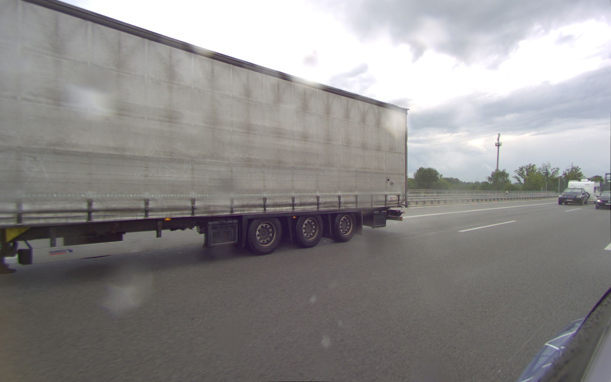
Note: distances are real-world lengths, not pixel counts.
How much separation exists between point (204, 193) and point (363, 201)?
15.4 ft

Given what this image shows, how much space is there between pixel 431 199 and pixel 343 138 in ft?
82.2

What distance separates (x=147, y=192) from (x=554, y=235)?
1150cm

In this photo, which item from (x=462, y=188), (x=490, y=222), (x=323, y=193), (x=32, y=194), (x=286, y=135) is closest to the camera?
(x=32, y=194)

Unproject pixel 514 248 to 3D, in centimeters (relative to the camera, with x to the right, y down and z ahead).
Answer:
(519, 143, 770)

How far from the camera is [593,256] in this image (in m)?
6.92

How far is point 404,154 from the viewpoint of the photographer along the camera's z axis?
1031cm

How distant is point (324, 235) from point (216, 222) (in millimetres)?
2859

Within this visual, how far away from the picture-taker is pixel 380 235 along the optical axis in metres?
9.44

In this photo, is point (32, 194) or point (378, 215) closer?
point (32, 194)

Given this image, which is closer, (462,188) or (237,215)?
(237,215)

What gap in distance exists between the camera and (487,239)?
8887mm

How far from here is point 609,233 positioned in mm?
10356

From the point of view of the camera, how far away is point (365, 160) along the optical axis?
29.5ft

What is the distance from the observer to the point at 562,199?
3243 cm

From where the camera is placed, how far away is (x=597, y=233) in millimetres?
10461

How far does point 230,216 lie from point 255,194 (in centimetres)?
67

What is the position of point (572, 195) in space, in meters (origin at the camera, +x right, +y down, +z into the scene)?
(27.21, 0.82, 31.72)

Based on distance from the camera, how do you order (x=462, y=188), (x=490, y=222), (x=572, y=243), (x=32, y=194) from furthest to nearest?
(x=462, y=188), (x=490, y=222), (x=572, y=243), (x=32, y=194)

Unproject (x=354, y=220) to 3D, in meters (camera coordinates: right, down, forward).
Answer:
(1.49, 0.89, 8.82)

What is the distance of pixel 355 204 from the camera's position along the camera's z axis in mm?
8673

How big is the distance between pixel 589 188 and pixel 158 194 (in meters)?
45.6

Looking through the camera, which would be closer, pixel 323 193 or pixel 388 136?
pixel 323 193
